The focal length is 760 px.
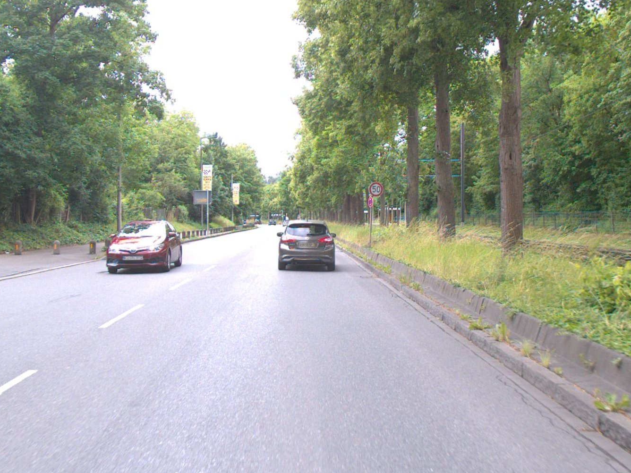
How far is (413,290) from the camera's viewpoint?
15769 mm

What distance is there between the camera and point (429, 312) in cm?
1318

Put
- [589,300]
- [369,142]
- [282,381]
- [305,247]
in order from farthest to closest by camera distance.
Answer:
[369,142]
[305,247]
[589,300]
[282,381]

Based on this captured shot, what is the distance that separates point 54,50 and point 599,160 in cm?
3302

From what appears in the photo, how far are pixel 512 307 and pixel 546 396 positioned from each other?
3.36 metres

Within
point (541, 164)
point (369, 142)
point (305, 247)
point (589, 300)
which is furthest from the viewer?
point (541, 164)

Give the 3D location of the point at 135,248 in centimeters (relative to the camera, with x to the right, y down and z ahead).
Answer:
(-527, 34, 2234)

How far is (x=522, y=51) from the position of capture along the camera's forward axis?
15.0 m

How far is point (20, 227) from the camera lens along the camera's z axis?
1434 inches

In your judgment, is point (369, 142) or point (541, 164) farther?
point (541, 164)

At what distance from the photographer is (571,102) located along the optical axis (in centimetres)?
4453

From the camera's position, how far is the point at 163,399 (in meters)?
6.58

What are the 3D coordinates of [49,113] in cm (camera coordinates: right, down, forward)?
(-1277, -565, 3658)

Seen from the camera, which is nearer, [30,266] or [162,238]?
[162,238]

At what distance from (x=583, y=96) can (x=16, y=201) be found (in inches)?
1216

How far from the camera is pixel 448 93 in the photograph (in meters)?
22.1

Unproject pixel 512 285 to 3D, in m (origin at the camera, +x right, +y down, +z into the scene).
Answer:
(2.95, 0.70, 11.42)

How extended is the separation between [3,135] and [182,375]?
91.7 ft

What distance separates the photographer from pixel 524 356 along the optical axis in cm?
817

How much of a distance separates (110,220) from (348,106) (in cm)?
2543

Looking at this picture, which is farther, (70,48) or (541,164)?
(541,164)

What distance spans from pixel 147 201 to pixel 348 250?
39.6 meters

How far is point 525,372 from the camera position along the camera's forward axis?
7.83 m
